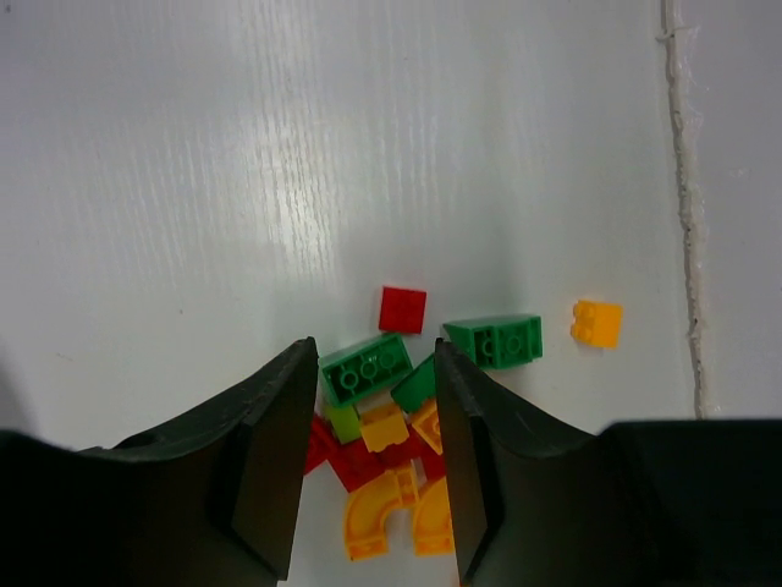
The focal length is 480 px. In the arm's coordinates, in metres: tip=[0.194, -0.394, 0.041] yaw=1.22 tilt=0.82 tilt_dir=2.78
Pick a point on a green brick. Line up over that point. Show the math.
Green brick: at (370, 366)
Where the gripper would land: (375, 341)
Offset right in the image ~ -0.002 m
Offset up in the image ~ -0.008 m
Image right, in the arm's axes = (cos(yaw), sin(yaw)) = (cos(1.22), sin(1.22)) = (0.344, 0.939)
Image up, in the arm's axes = (-sin(yaw), cos(yaw)) = (-0.939, 0.344)
Move = offset right * image right + offset up * image up = -0.002 * (0.344, 0.939) + (-0.008) * (-0.939, 0.344) = (0.007, -0.005) m
Goal = tip + move = (0.194, -0.394) + (0.007, -0.005) = (0.201, -0.399) m
Distance to move = sqrt(0.007**2 + (-0.005)**2) = 0.009 m
Lined up to begin with (within 0.02 m)? 0.009 < 0.02, so yes
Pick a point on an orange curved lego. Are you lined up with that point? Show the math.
Orange curved lego: at (433, 531)
Where the gripper would land: (375, 341)
Offset right in the image ~ 0.022 m
Offset up in the image ~ -0.075 m
Image right, in the arm's axes = (cos(yaw), sin(yaw)) = (cos(1.22), sin(1.22)) = (0.344, 0.939)
Image up, in the arm's axes = (-sin(yaw), cos(yaw)) = (-0.939, 0.344)
Move = offset right * image right + offset up * image up = 0.022 * (0.344, 0.939) + (-0.075) * (-0.939, 0.344) = (0.078, -0.005) m
Goal = tip + move = (0.194, -0.394) + (0.078, -0.005) = (0.272, -0.399) m
Distance to move = sqrt(0.078**2 + (-0.005)**2) = 0.078 m
Lined up (within 0.02 m)? 0.078 >= 0.02, so no
